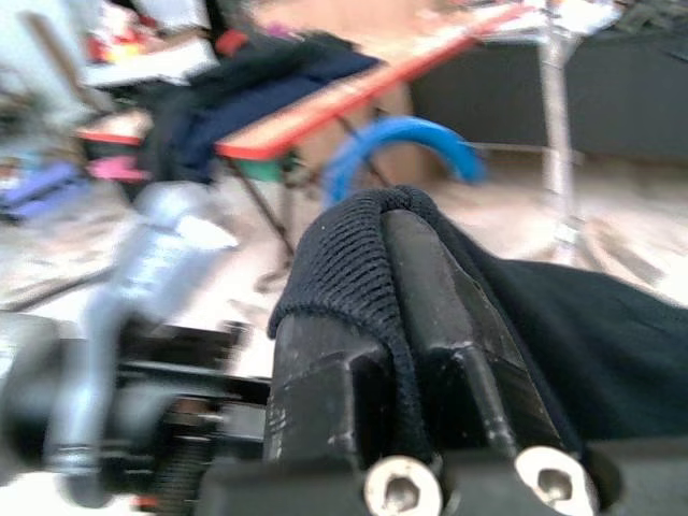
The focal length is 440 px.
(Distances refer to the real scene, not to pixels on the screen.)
The segment joining the spot at (391,330) and the spot at (168,426) has a length of 110 mm.
Looking through the camera, the spot at (388,464) is about 57 mm away.
The spot at (124,381) appears at a camera distance of 140 mm.
The spot at (197,455) lies at roughly 140 mm from the camera.
Out of the spot at (168,426) and the spot at (391,330), the one further from the camera is the spot at (168,426).
The distance separating the spot at (197,455) and the spot at (388,464) is roughly 106 mm.
From where the picture was taken, the spot at (183,257) is about 136 mm away.
The z-distance from the camera to the spot at (51,445) is 144 mm.
